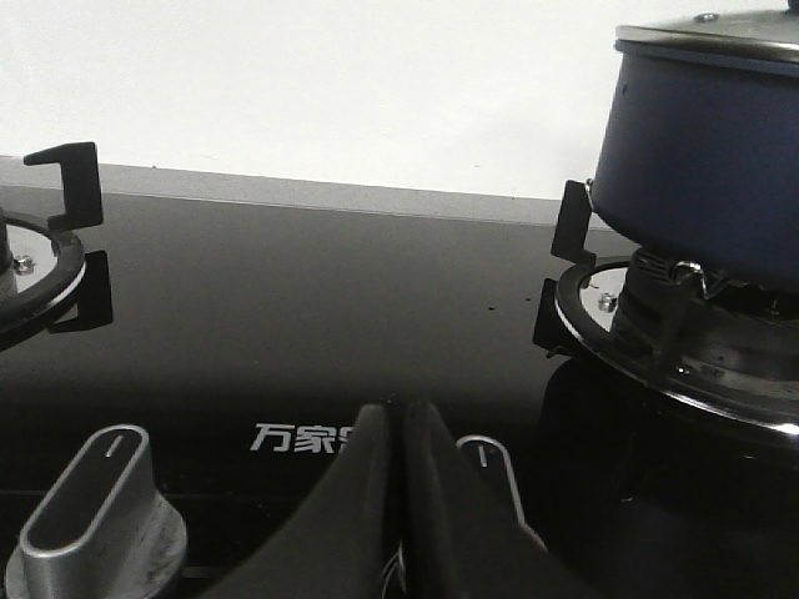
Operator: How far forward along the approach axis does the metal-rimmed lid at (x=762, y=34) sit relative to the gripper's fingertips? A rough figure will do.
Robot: About 6 inches.
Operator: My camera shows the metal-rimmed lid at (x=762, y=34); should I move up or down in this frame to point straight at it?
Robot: Up.
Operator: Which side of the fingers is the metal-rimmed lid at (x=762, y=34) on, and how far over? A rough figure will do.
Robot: 5 inches to the right.
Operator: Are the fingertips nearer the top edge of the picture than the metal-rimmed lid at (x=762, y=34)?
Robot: No.
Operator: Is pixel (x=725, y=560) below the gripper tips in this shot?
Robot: Yes.
